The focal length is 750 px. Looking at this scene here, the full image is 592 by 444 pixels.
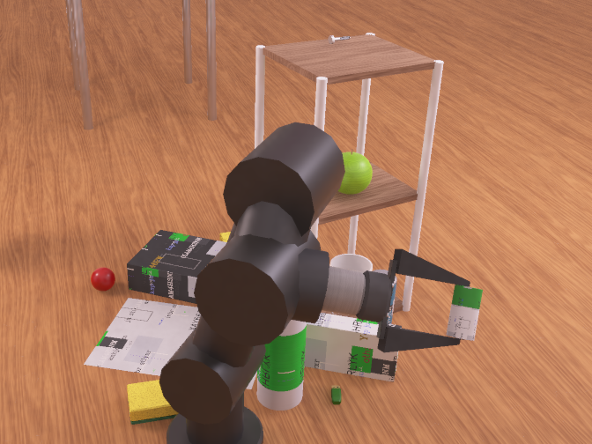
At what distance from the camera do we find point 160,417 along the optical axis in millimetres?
1178

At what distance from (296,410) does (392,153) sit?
112.8 cm

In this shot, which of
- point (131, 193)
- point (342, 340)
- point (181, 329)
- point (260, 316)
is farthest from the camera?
point (131, 193)

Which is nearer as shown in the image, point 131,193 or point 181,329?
point 181,329

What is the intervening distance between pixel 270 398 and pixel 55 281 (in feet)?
1.871

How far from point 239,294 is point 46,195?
120.5 centimetres

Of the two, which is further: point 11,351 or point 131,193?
point 131,193

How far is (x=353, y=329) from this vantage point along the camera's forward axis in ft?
4.121

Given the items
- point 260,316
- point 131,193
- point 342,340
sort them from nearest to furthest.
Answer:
point 260,316 < point 342,340 < point 131,193

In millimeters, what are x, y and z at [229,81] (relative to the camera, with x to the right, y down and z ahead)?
(-242, -512, 2716)

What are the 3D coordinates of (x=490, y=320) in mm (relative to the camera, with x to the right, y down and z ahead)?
(381, 193, 1457)

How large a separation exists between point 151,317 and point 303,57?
56.9 centimetres

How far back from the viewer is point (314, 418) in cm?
119.6

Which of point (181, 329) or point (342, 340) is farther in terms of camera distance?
point (181, 329)

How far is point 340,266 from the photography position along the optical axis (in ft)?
4.881

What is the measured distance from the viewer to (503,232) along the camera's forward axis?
1.781 metres

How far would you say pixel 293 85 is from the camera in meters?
2.703

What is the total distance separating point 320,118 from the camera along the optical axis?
1154 millimetres

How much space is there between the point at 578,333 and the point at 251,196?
34.37 inches

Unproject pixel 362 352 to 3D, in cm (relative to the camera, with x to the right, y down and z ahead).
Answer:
(11.3, 22.3, 126.8)

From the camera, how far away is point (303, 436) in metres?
1.161

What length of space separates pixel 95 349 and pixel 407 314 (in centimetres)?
59.2

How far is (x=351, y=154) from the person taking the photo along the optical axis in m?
1.316
